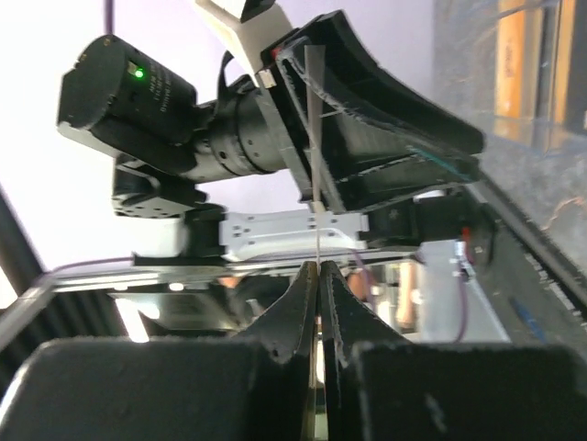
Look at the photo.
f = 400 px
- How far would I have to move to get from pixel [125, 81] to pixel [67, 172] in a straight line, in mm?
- 724 mm.
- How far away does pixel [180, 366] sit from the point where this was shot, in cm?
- 3 cm.
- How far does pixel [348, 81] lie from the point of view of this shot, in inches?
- 9 in.
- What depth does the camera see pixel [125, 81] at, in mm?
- 211 mm.
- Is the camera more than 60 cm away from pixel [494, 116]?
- Nope.
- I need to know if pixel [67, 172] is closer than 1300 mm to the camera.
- Yep.
